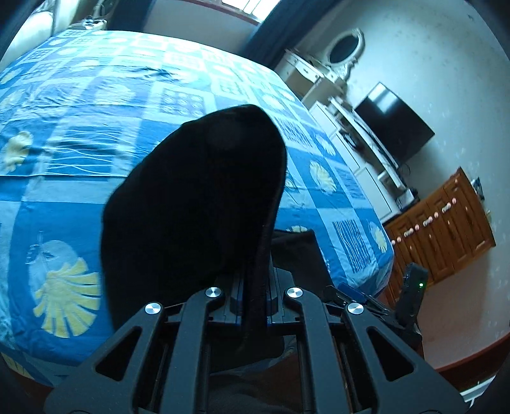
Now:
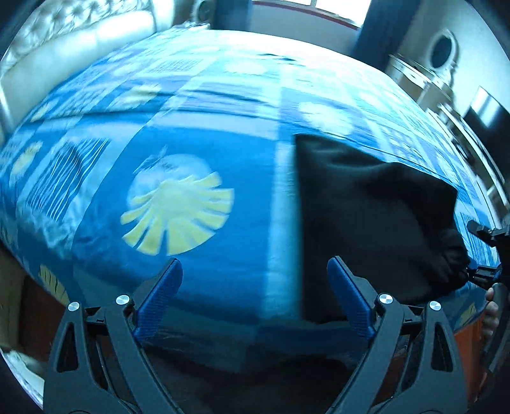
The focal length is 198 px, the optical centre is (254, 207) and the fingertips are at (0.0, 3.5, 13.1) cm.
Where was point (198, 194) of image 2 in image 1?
[74, 281]
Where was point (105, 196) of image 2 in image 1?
[15, 291]
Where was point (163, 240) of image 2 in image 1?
[67, 326]
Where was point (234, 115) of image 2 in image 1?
[91, 178]
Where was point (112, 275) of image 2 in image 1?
[49, 357]
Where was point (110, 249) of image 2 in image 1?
[39, 338]
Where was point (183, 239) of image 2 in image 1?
[79, 323]
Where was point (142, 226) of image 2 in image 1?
[49, 317]
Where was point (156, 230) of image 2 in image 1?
[60, 318]
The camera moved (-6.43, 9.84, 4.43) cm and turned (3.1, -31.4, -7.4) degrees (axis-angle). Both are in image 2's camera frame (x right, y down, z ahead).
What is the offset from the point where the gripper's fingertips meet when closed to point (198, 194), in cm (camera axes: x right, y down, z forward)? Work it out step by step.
Same point in image 1: (74, 281)
Lens distortion: too large to triangulate
Depth by eye: about 21.1 cm
Right of the camera: about -6.2 cm
Down from the camera: about -1.4 cm
Offset = (right, down, depth) - fingertips = (-6.2, -1.4, 21.1) - (0.0, 3.5, 13.1) = (-6.2, -4.9, 8.0) cm
Between the fingers? no
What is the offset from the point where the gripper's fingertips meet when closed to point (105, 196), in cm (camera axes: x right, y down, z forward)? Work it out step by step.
Same point in image 1: (15, 291)
Lens distortion: too large to triangulate
Depth by eye: about 19.1 cm
Right of the camera: about -18.3 cm
Down from the camera: about -1.4 cm
Offset = (right, down, depth) - fingertips = (-18.3, -1.4, 19.1) - (0.0, 3.5, 13.1) = (-18.3, -4.9, 6.0) cm
Between the fingers? no
